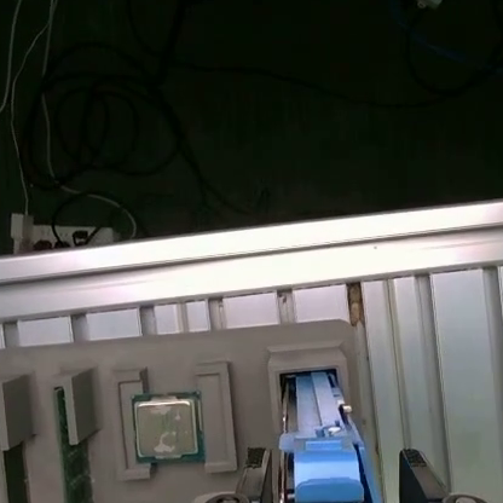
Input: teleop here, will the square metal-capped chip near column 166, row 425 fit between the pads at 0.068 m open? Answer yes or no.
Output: yes
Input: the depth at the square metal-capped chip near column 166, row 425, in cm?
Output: 25.5
